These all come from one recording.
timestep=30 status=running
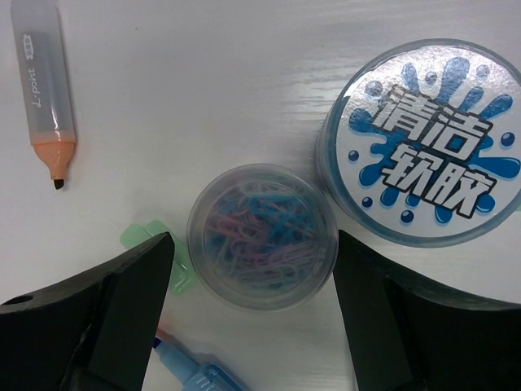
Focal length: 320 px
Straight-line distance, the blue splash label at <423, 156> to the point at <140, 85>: 0.150 m.
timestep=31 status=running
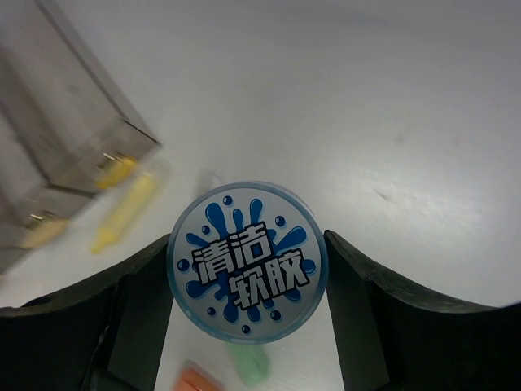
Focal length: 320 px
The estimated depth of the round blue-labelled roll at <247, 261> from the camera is 0.118 m.
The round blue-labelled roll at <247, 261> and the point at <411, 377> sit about 0.066 m from each other.
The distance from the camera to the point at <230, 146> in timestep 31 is 0.302 m.
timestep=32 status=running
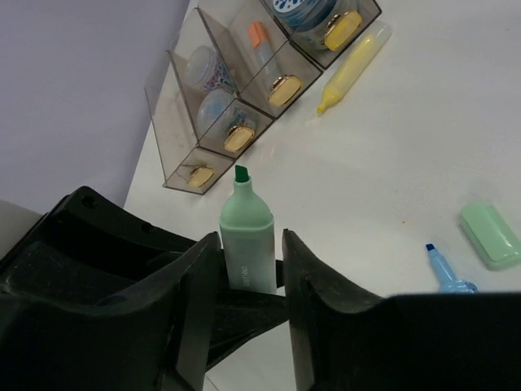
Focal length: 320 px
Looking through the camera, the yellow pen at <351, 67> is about 0.320 m away.
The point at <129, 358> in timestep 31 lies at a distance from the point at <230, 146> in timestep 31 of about 0.231 m.
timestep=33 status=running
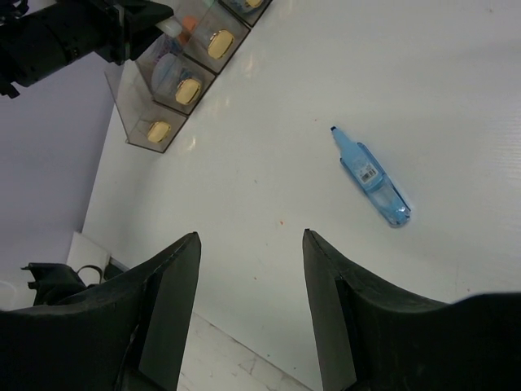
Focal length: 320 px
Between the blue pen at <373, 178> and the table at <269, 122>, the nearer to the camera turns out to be the blue pen.
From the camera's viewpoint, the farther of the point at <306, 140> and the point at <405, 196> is the point at <306, 140>.
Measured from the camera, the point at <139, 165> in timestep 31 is 0.298 m away.
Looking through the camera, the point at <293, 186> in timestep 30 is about 0.120 m away.
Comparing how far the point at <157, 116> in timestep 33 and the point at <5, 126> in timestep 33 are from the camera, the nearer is the point at <157, 116> in timestep 33.
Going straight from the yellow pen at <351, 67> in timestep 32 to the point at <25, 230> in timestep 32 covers 0.301 m.
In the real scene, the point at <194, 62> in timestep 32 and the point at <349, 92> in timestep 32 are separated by 0.234 m, point to point.
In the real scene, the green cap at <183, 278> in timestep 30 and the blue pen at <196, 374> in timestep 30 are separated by 0.054 m, point to point.
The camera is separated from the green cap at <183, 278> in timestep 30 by 0.174 m.
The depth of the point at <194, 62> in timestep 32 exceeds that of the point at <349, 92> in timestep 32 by 0.120 m.
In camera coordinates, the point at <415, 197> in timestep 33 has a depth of 0.267 m.
